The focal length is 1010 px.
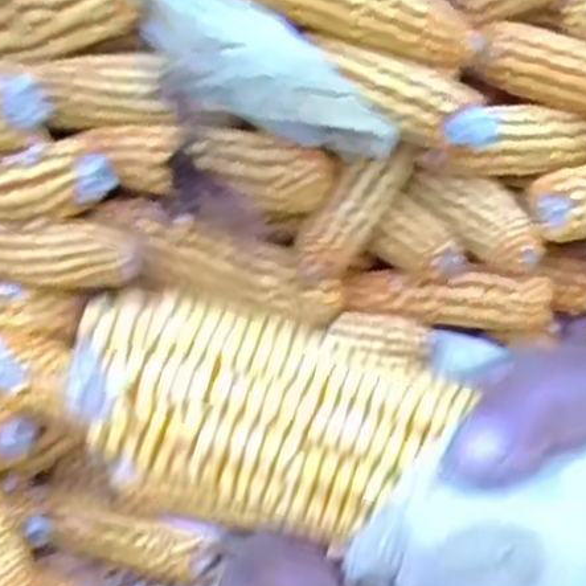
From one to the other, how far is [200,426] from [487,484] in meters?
0.073

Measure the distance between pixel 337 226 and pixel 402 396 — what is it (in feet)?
1.518

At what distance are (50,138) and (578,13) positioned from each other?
15.01 inches

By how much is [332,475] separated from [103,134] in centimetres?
47.4

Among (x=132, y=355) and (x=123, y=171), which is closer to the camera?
(x=132, y=355)

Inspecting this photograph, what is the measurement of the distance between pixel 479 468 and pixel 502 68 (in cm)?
55.5

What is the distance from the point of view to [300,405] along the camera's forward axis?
25.5cm

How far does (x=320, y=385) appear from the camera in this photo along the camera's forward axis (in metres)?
0.257

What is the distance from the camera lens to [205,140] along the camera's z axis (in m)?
0.677

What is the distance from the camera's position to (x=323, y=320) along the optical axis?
743mm

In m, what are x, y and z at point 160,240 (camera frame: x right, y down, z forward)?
(-0.086, -0.034, 0.696)

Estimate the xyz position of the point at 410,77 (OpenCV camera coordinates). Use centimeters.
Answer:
(7.8, -14.0, 67.6)

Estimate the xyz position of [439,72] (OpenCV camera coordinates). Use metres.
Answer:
(0.098, -0.145, 0.682)

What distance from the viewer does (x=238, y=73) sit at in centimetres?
61.7

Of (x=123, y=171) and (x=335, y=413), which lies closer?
(x=335, y=413)

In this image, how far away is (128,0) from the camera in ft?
2.230

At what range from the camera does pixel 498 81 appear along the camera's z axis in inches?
29.63

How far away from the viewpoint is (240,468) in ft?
0.838

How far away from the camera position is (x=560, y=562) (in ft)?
0.735

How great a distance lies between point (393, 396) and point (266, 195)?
43.9 cm
